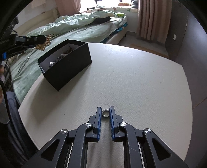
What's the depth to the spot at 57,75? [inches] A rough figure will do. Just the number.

5

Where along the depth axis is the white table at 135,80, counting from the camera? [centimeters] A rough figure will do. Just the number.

15

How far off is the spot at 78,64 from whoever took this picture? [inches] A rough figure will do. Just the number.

7

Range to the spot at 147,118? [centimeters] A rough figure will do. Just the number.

11

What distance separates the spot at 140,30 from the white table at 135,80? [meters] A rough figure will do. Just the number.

1.51

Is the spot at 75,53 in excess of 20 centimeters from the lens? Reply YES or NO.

NO

